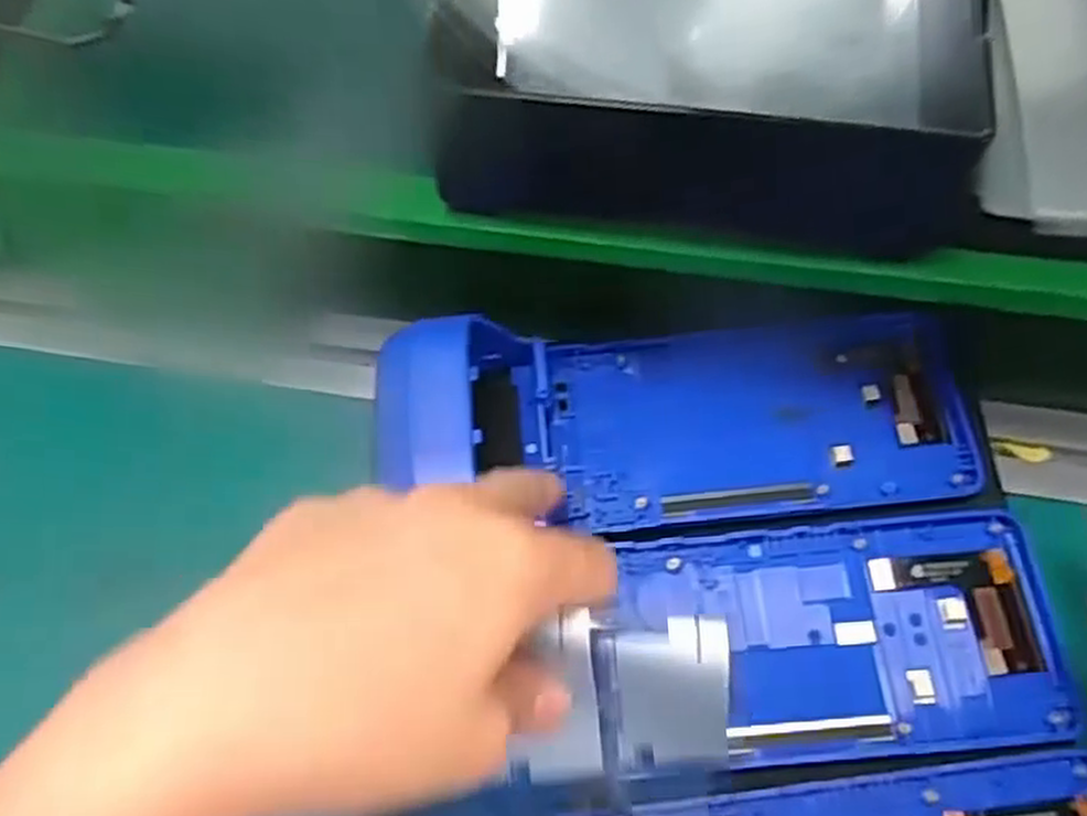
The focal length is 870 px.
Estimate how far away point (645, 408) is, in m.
0.303
